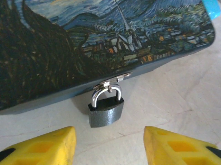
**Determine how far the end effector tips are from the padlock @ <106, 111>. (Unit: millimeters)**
roughly 24 millimeters

